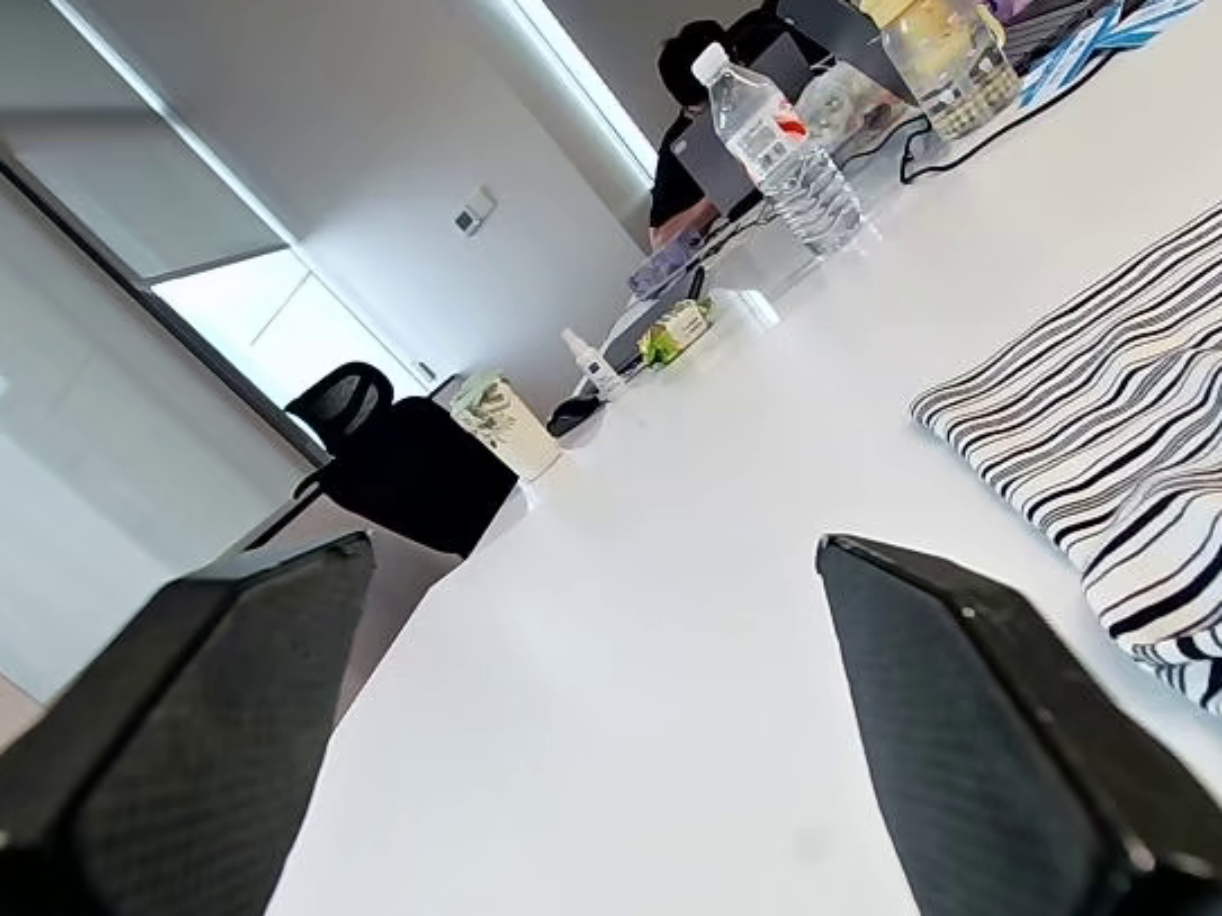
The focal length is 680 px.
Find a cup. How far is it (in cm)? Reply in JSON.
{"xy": [489, 406], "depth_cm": 95.3}
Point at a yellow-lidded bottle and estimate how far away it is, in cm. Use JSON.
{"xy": [939, 32], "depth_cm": 67.6}
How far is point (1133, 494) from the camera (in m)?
0.198
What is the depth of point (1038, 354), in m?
0.294
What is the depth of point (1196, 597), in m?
0.159
